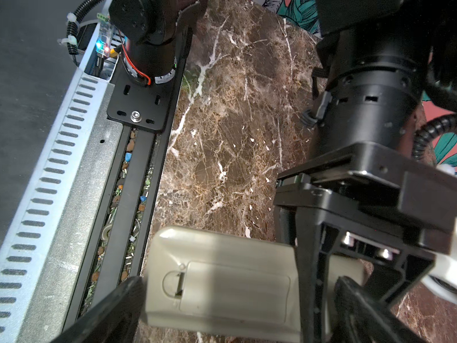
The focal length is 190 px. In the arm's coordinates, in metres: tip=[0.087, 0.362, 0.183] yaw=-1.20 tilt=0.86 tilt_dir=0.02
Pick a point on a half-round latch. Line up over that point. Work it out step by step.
Half-round latch: pixel (172, 284)
Spot straight below the gripper: (231, 286)
Error right in the image ≈ -0.027 m
Error up in the image ≈ 0.001 m
Image right, in the arm's axes = (cos(yaw), sin(yaw)) = (cos(-1.20), sin(-1.20)) = (0.362, -0.932)
Image up, in the arm's axes = (-sin(yaw), cos(yaw)) = (0.932, 0.362)
Move = error right × image right + error up × image up = -0.027 × (0.362, -0.932) + 0.001 × (0.932, 0.362) = (-0.009, 0.026) m
New position = tip + move = (0.087, 0.362) + (-0.009, 0.026) = (0.078, 0.388) m
Length of the move = √((-0.009)² + 0.026²) = 0.028 m
Lined up to begin with (within 0.02 m)? 0.028 ≥ 0.02, so no
